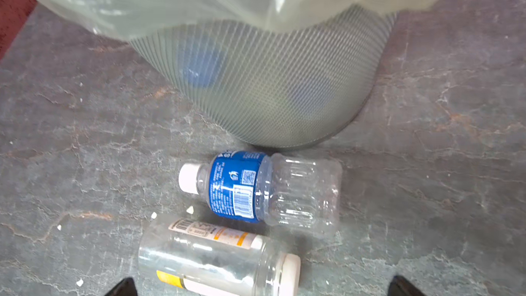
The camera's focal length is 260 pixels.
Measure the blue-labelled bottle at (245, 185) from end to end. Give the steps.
Physical size ≈ 16.1 cm
Endpoints: (179, 178), (339, 196)
Apparent size = √((339 - 179)² + (196 - 178)²) = 161 px
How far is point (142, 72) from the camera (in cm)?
39.1
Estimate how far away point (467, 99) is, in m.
0.261
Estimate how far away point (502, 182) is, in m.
0.232
